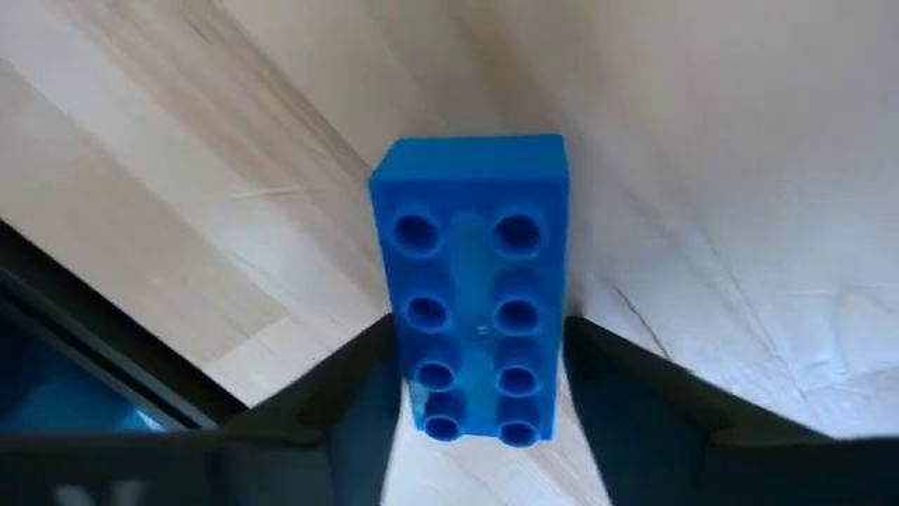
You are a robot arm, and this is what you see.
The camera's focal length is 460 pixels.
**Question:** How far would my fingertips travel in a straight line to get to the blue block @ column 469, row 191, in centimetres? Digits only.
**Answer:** 5.0

